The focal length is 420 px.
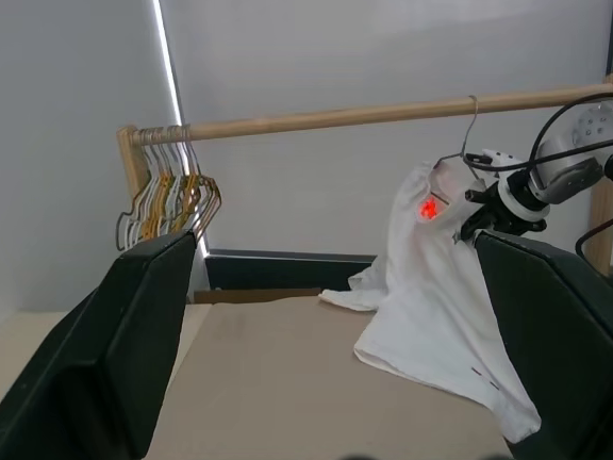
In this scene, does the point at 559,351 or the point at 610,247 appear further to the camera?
the point at 610,247

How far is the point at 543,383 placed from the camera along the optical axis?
0.080m

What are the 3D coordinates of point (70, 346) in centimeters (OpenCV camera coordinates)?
(-3.5, 1.8, 6.1)

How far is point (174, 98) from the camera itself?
1299mm

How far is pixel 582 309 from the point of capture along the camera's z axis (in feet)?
0.227

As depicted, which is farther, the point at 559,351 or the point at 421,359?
the point at 421,359

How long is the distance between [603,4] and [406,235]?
776 mm

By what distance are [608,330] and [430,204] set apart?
0.600 m

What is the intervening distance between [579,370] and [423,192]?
0.608 metres

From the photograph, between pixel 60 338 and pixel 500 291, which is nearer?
pixel 60 338

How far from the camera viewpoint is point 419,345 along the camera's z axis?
587mm

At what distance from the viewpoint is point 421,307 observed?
66.6 centimetres

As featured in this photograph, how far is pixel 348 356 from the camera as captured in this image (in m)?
0.586

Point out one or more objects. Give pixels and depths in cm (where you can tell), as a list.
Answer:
- shorts (433, 305): 66.1 cm
- wire hanger (462, 153)

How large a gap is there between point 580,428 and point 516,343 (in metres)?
0.023

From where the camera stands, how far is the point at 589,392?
67 mm

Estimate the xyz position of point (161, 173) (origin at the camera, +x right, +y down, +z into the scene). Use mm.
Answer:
(-254, -99, 717)

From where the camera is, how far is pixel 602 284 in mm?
72
